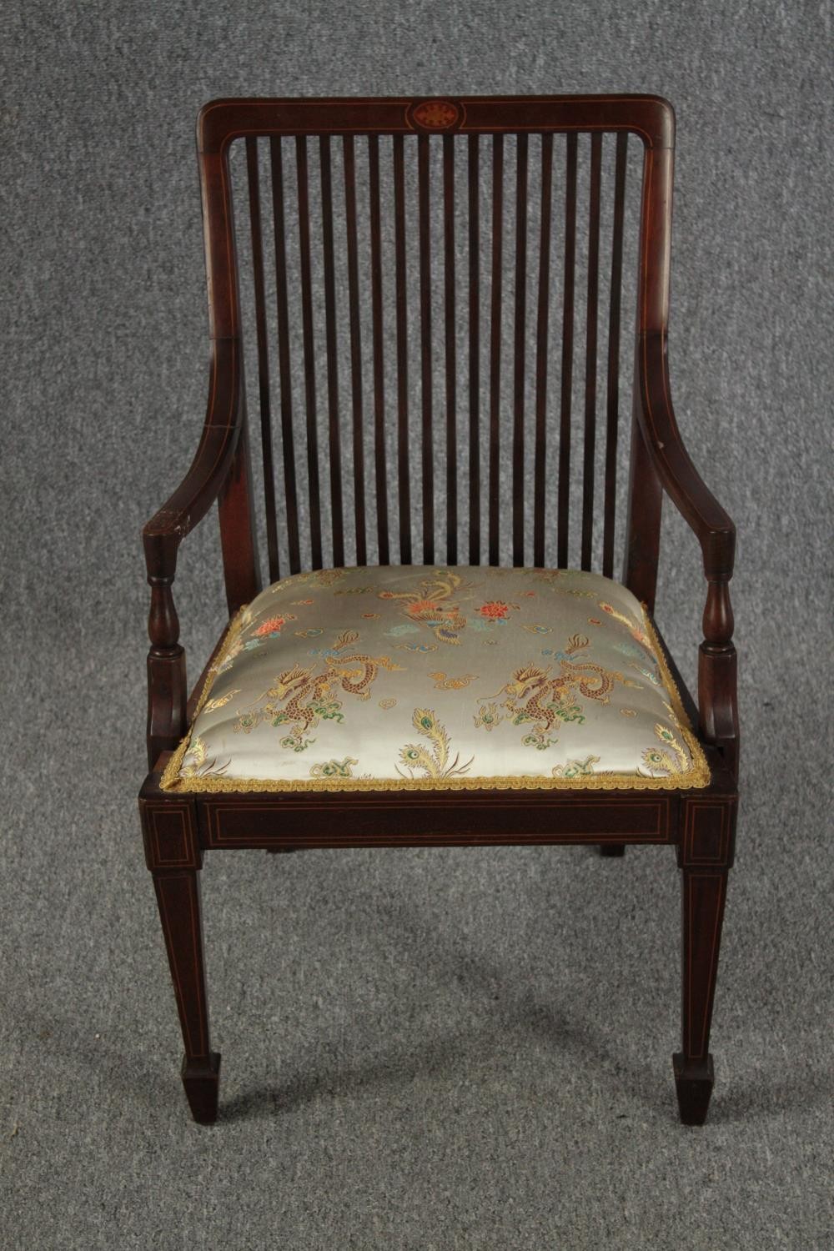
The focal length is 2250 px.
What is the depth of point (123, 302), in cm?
301.8
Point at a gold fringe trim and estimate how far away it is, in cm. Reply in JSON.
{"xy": [456, 785], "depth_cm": 198.0}
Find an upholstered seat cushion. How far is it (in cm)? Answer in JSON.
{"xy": [440, 685], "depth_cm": 203.4}
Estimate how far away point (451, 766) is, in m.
1.980
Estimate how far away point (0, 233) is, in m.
2.996
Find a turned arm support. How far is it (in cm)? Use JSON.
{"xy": [709, 545], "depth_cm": 199.8}
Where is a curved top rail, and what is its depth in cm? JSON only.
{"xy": [434, 118], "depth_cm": 225.1}
